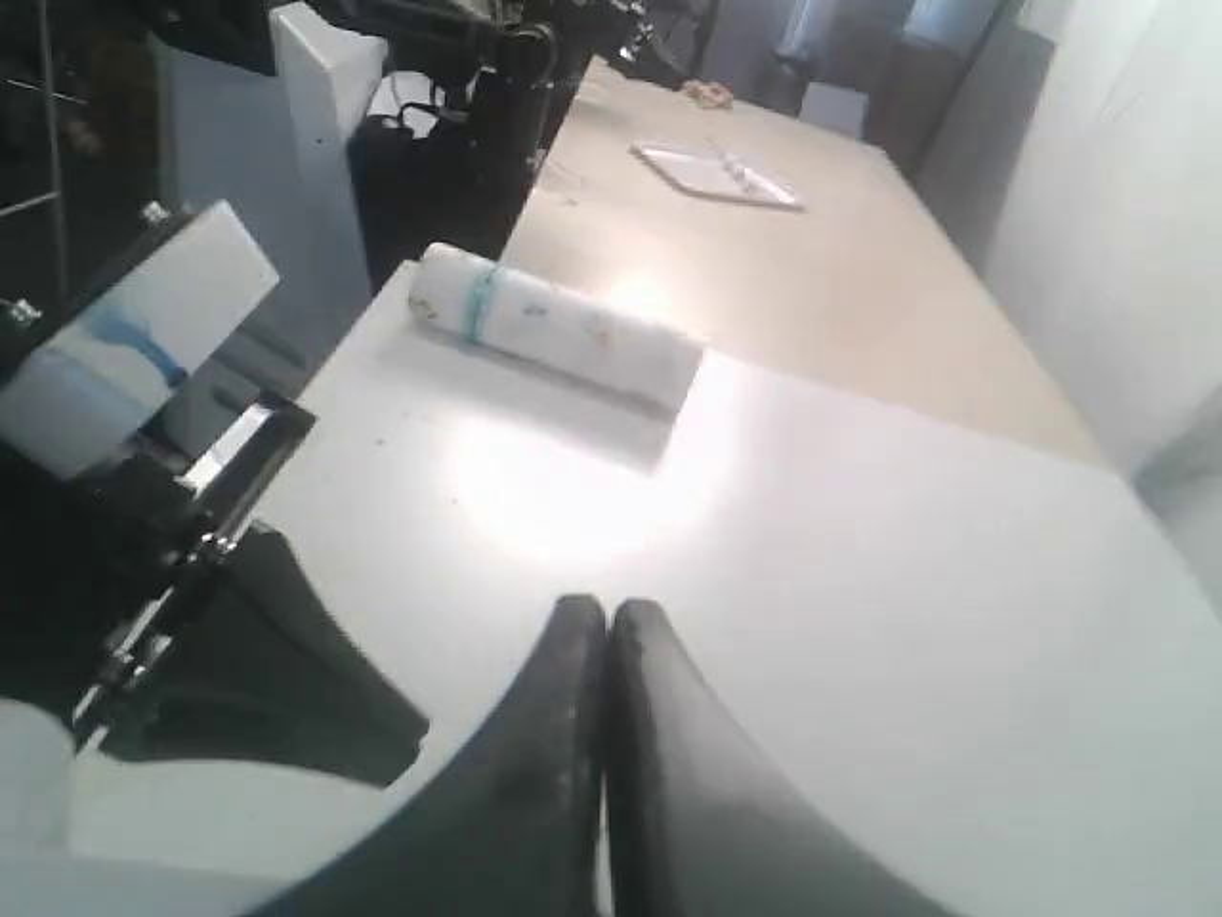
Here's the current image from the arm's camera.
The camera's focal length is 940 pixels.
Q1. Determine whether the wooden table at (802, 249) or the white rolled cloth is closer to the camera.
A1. The white rolled cloth, it seems.

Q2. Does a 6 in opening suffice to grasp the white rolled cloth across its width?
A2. Yes.

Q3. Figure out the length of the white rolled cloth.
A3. Maybe 9.4 in.

